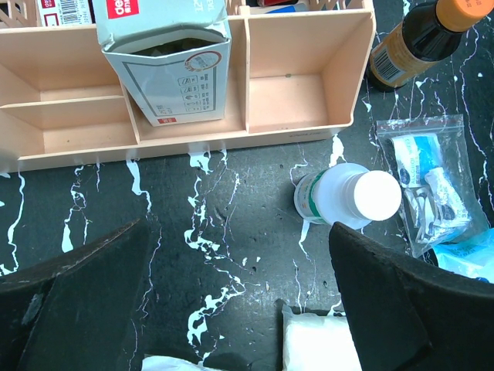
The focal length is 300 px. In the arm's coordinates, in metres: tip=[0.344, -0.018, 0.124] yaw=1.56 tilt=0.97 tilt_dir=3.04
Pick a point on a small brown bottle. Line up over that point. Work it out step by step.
Small brown bottle: pixel (428, 36)
Where the gripper would land: (223, 222)
Offset right in the image ≈ 0.139 m
Offset up in the image ≈ 0.132 m
Image right, in the arm's axes = (cos(yaw), sin(yaw)) = (cos(1.56), sin(1.56)) = (0.011, 1.000)
Image up, in the arm's axes = (-sin(yaw), cos(yaw)) = (-1.000, 0.011)
Move = offset right × image right + offset up × image up = 0.139 × (0.011, 1.000) + 0.132 × (-1.000, 0.011) = (-0.130, 0.140) m
New position = tip + move = (0.344, -0.018) + (-0.130, 0.140) = (0.214, 0.122) m
Distance to move = √((-0.130)² + 0.140²) = 0.191 m
Lined up before the move (within 0.02 m)? 0.191 ≥ 0.02, so no
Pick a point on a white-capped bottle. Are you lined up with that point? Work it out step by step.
White-capped bottle: pixel (347, 193)
Where the gripper would land: (223, 222)
Offset right in the image ≈ 0.067 m
Offset up in the image ≈ 0.018 m
Image right, in the arm's axes = (cos(yaw), sin(yaw)) = (cos(1.56), sin(1.56)) = (0.011, 1.000)
Image up, in the arm's axes = (-sin(yaw), cos(yaw)) = (-1.000, 0.011)
Move = offset right × image right + offset up × image up = 0.067 × (0.011, 1.000) + 0.018 × (-1.000, 0.011) = (-0.017, 0.067) m
New position = tip + move = (0.344, -0.018) + (-0.017, 0.067) = (0.327, 0.049) m
Distance to move = √((-0.017)² + 0.067²) = 0.069 m
Lined up (within 0.02 m)? 0.069 ≥ 0.02, so no
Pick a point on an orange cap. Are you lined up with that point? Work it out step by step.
Orange cap: pixel (457, 15)
Where the gripper would land: (223, 222)
Offset right in the image ≈ 0.142 m
Offset up in the image ≈ 0.133 m
Image right, in the arm's axes = (cos(yaw), sin(yaw)) = (cos(1.56), sin(1.56)) = (0.011, 1.000)
Image up, in the arm's axes = (-sin(yaw), cos(yaw)) = (-1.000, 0.011)
Move = offset right × image right + offset up × image up = 0.142 × (0.011, 1.000) + 0.133 × (-1.000, 0.011) = (-0.131, 0.143) m
New position = tip + move = (0.344, -0.018) + (-0.131, 0.143) = (0.213, 0.125) m
Distance to move = √((-0.131)² + 0.143²) = 0.194 m
Lined up (within 0.02 m)? 0.194 ≥ 0.02, so no
